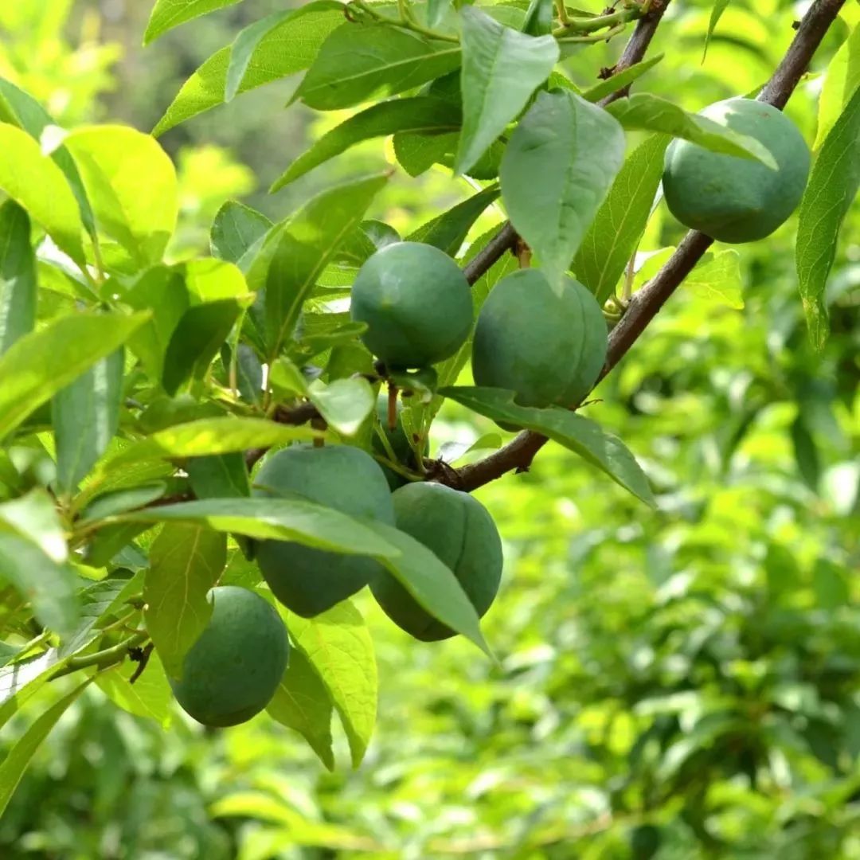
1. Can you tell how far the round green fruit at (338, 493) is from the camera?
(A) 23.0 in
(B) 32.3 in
(A)
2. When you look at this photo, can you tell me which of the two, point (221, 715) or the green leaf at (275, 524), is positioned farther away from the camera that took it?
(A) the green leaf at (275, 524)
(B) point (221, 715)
(B)
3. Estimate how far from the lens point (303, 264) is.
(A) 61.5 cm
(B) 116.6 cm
(A)
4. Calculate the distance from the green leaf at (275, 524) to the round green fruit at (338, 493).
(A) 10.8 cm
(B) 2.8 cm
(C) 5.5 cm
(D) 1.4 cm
(C)
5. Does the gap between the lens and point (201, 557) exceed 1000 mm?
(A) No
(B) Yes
(A)
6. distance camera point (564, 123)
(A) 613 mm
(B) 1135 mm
(A)
